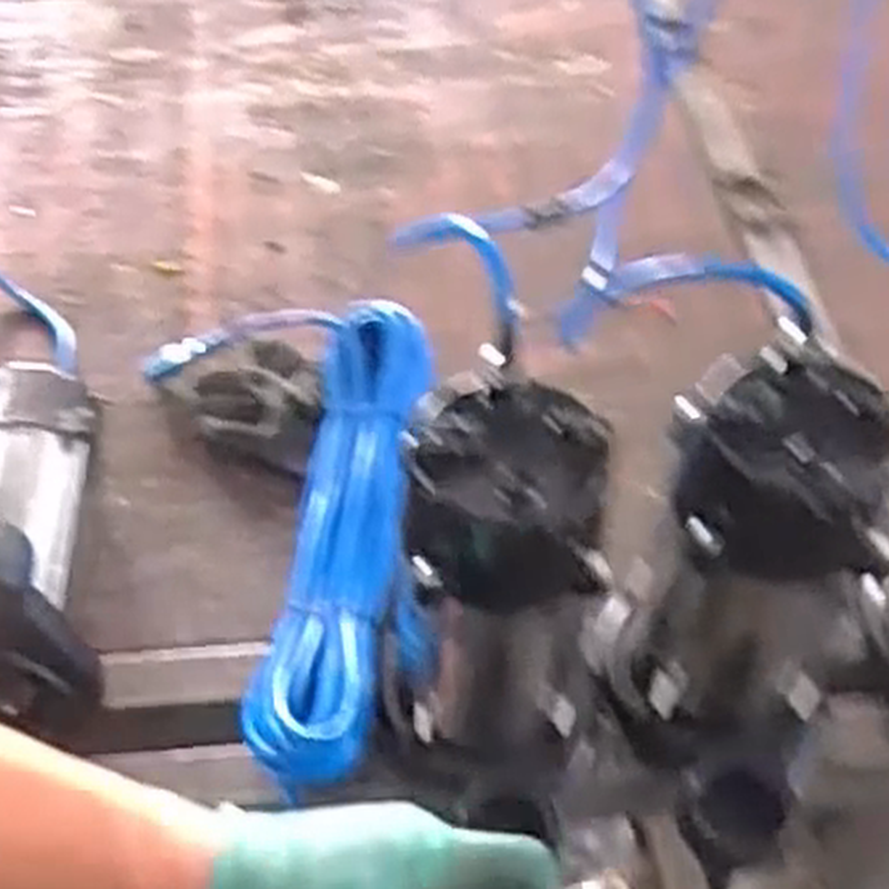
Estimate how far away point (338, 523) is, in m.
0.749
